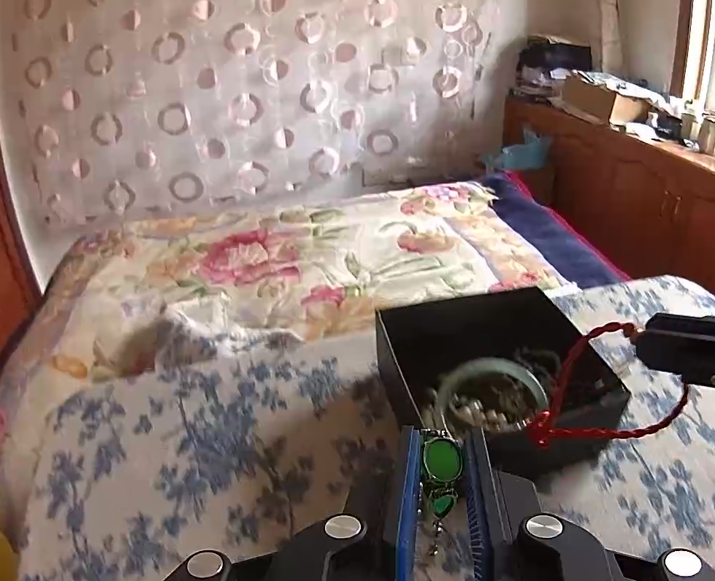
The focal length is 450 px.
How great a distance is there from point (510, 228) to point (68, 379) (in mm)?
1156

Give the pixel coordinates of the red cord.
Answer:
(597, 409)

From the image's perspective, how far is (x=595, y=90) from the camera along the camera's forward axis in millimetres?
1506

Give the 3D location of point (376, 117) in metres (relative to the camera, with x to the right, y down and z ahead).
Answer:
(0.064, -0.811, 2.000)

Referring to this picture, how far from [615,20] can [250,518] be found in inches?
90.87

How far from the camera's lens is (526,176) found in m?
1.790

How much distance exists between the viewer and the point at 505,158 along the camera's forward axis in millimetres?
1750

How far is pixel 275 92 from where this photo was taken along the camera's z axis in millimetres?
1837

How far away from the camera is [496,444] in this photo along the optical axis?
0.212 meters

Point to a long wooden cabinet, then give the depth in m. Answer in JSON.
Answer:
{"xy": [678, 198], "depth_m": 1.210}

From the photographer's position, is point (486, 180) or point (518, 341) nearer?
point (518, 341)

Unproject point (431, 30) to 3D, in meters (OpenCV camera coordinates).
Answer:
(0.287, -1.213, 1.815)

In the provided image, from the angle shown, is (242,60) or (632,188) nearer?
(632,188)

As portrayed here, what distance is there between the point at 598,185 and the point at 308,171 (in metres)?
1.286

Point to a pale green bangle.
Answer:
(493, 391)

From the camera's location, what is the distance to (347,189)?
2161mm

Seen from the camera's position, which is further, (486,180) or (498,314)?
(486,180)

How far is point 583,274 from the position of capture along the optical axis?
0.978 m

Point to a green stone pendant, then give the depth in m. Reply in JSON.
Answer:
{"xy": [442, 462], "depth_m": 0.110}

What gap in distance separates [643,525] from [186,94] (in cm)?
204.4

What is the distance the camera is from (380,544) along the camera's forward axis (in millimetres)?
72
